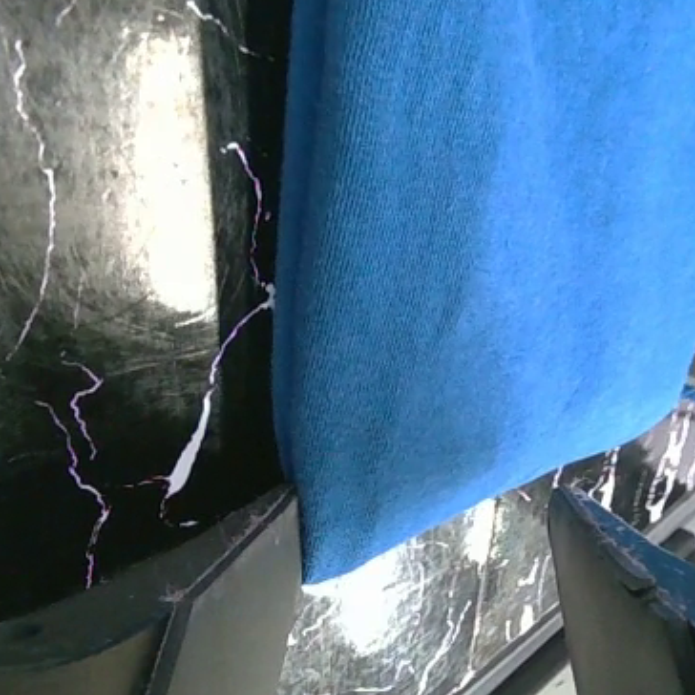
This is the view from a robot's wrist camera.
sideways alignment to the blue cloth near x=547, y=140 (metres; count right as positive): +0.026
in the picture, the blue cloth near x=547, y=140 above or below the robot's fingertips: above
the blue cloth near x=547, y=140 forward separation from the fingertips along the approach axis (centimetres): 5.8
